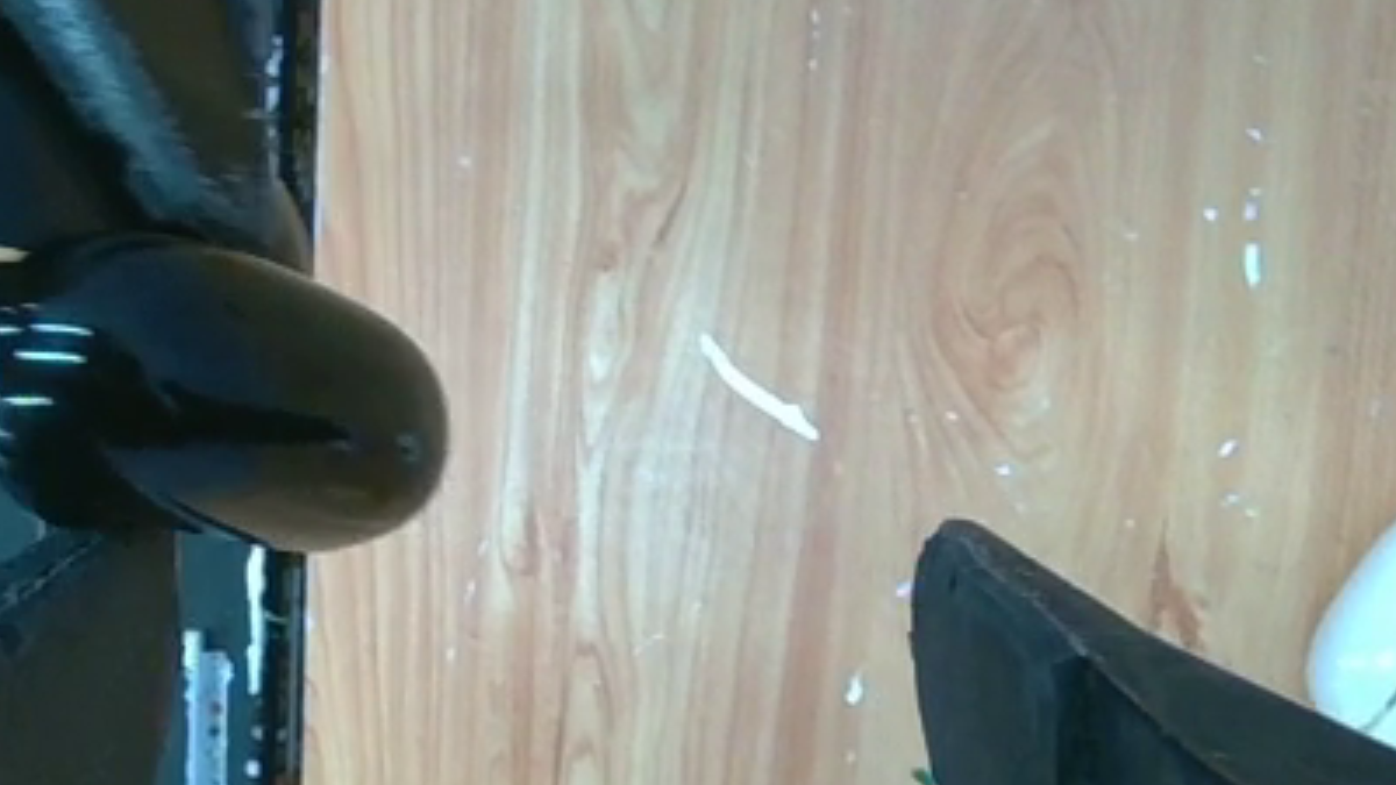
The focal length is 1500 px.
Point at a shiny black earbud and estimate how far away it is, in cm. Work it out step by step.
Location: (190, 392)
Edges: (0, 477), (186, 237)
Size in pixels = sqrt((186 - 0)^2 + (477 - 237)^2) = 304 px
Physical size: about 2.4 cm
Depth = focal length * physical size / size in pixels = 1500 * 2.4 / 304 = 11.8 cm
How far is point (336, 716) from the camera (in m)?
0.376
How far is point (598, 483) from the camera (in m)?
0.349
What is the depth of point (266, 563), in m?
0.378
